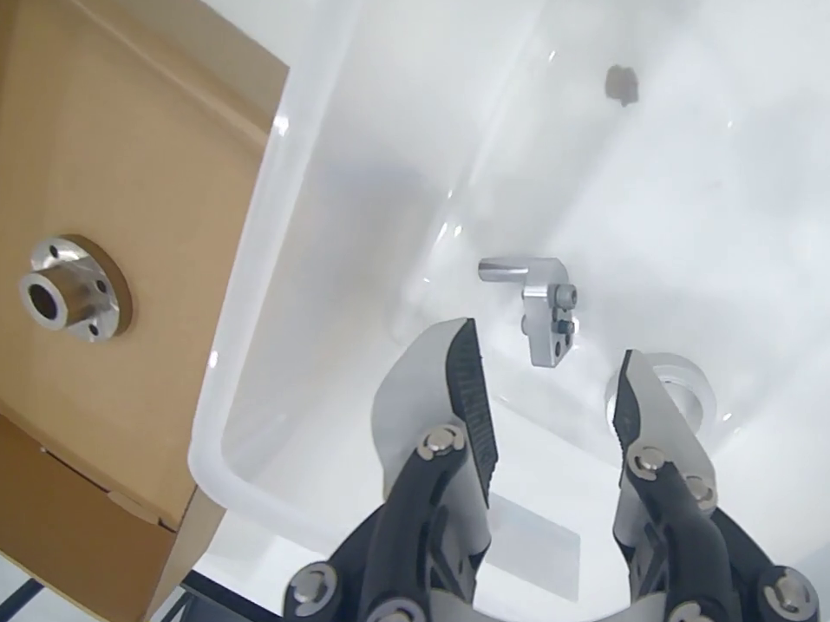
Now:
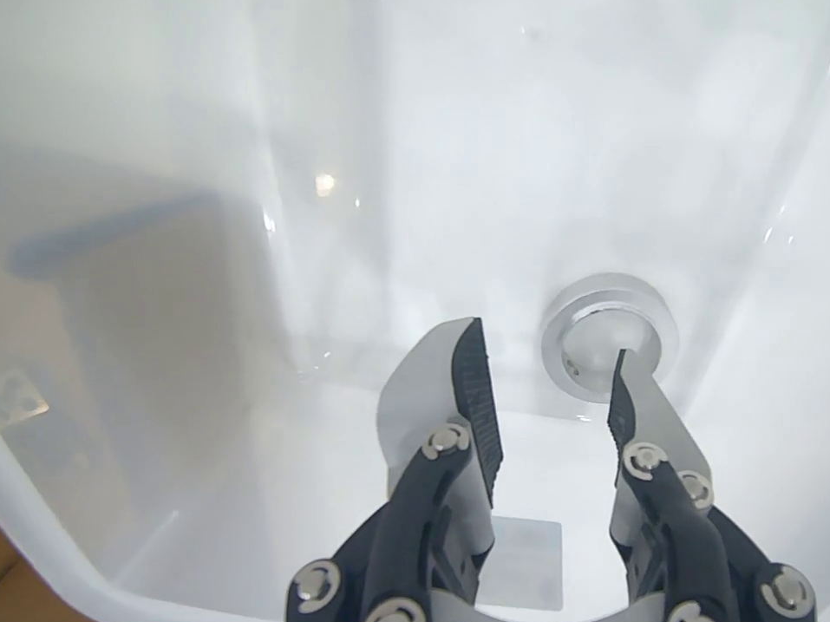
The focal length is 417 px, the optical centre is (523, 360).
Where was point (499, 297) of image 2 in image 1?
[588, 346]
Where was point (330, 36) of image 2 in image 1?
[575, 113]
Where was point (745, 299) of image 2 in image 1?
[761, 420]
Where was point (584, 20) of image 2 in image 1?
[749, 192]
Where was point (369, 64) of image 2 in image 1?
[591, 145]
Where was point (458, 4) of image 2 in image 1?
[675, 141]
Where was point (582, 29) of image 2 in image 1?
[744, 197]
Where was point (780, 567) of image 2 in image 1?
on the gripper
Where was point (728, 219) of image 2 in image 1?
[776, 360]
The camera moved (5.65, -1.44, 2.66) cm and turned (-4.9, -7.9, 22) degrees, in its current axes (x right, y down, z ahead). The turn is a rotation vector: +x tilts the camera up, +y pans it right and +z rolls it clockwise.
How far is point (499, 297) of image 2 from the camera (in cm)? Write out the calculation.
Match in image 1: (588, 346)
Lens distortion: small
Without the rotation = (588, 346) rotated by (4.9, 7.9, -22) degrees = (631, 274)
Parallax in x = 631 − 499 = 132 px
Pixels from centre = 631 − 523 = 108 px
Depth = (focal length × move right − pixels from centre × move ahead) ÷ parallax = (417 × 5.65 − 108 × 2.66) ÷ 132 = (2356.05 − 287.28) ÷ 132 = 2068.77 ÷ 132 = 15.7 cm
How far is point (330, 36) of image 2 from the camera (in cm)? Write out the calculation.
Match in image 1: (575, 113)
Lens distortion: too large to triangulate
Depth by eye ≈ 11.4 cm
